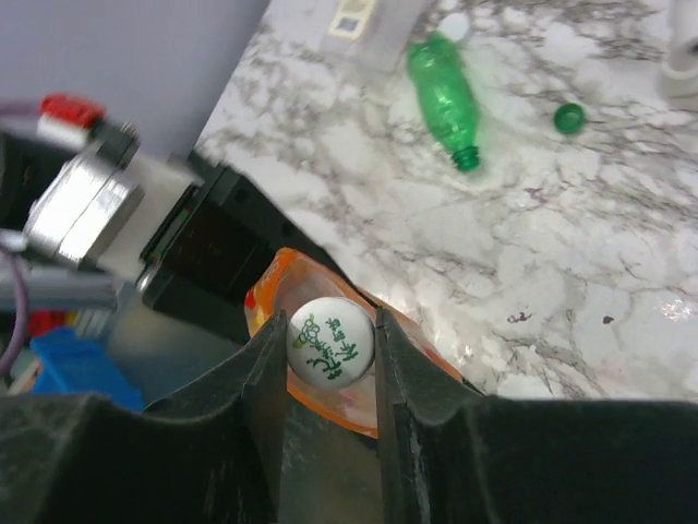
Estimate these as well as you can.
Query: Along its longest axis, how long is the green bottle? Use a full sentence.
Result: Measured along its longest side, the green bottle is about 15.4 centimetres.
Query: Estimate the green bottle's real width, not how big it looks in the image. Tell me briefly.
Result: The green bottle measures 5.5 centimetres across.
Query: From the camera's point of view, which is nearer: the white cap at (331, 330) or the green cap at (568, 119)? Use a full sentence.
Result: Of the white cap at (331, 330) and the green cap at (568, 119), the one in front from the camera's view is the white cap.
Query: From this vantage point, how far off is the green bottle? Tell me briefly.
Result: The green bottle is at a depth of 47.2 centimetres.
